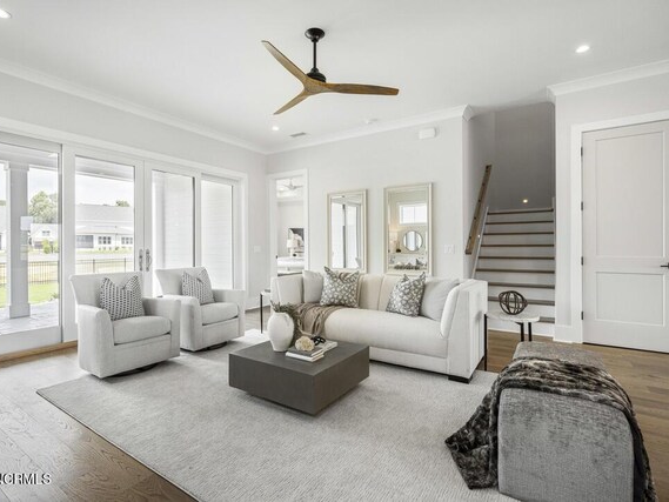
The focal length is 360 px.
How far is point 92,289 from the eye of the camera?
339cm

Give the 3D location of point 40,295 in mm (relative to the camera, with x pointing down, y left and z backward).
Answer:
(488, 3217, -3840)

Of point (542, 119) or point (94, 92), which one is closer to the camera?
point (94, 92)

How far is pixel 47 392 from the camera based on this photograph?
2766 mm

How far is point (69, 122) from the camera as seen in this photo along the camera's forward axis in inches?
156

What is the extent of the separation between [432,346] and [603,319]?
2373 millimetres

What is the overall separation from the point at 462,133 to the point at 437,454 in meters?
4.13

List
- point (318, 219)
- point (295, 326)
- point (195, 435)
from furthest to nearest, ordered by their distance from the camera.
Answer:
1. point (318, 219)
2. point (295, 326)
3. point (195, 435)

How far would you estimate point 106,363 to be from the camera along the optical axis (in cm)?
297

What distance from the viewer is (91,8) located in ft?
8.69

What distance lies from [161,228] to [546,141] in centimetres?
753

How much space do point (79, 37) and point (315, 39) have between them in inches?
79.3

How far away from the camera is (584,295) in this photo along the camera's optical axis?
13.9ft

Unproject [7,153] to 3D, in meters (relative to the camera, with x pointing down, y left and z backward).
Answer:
(-1.01, 3.38, -3.61)

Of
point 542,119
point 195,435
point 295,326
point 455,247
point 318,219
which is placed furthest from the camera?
point 542,119

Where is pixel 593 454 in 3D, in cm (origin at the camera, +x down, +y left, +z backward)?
(84, -107, -154)

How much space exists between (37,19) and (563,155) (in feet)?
17.4

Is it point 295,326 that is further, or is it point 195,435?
point 295,326

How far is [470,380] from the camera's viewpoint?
10.2 ft

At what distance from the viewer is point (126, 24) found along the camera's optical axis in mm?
2854

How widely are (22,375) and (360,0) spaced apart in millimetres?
4204

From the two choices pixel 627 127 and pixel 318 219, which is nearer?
pixel 627 127

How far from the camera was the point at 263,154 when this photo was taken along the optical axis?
6.70 m
